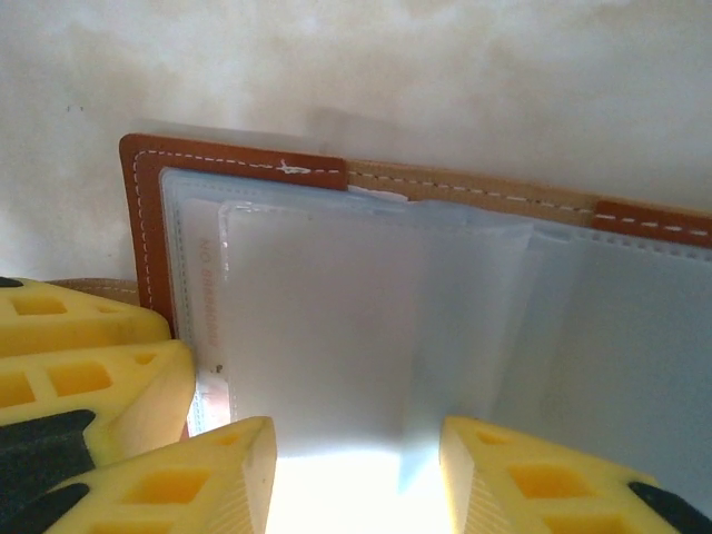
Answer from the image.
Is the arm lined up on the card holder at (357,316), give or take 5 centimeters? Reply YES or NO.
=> YES
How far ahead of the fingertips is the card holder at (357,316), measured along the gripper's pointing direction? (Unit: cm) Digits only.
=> 0.8
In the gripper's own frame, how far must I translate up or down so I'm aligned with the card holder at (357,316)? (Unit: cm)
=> 2.5 up
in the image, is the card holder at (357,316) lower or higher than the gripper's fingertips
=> higher
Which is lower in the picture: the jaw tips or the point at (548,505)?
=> the point at (548,505)
